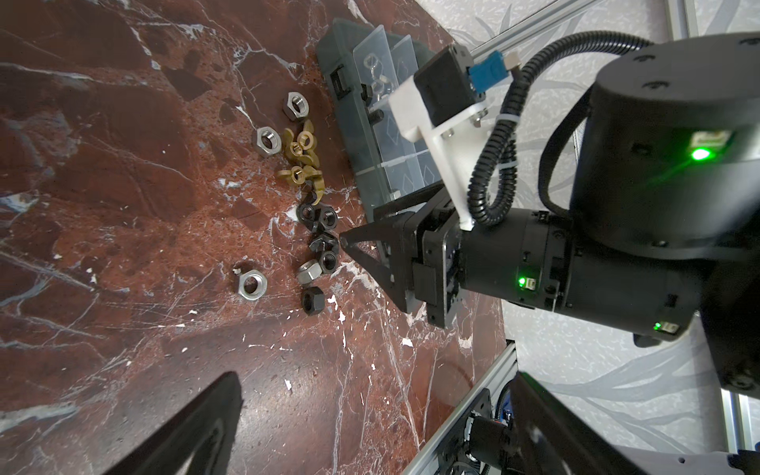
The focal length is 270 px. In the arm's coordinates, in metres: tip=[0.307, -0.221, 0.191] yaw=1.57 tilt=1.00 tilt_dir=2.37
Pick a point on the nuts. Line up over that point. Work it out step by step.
Nuts: at (313, 214)
Going straight down, the gripper lands at: (211, 335)
Offset right in the image: about 0.083 m
Offset up in the image: about 0.107 m
Image right, in the arm's axes = (cos(yaw), sin(yaw)) = (cos(1.57), sin(1.57)) = (0.001, 1.000)
Image up, in the arm's axes = (-sin(yaw), cos(yaw)) = (-1.000, 0.001)
Move = offset right * image right + offset up * image up = 0.083 * (0.001, 1.000) + 0.107 * (-1.000, 0.001) = (-0.107, 0.083) m
New position = tip + move = (0.307, -0.221) + (-0.107, 0.083) = (0.200, -0.138) m
Length of the move = sqrt((-0.107)^2 + 0.083^2) = 0.135 m
Lined up to begin with (within 0.02 m)? 0.135 >= 0.02, so no
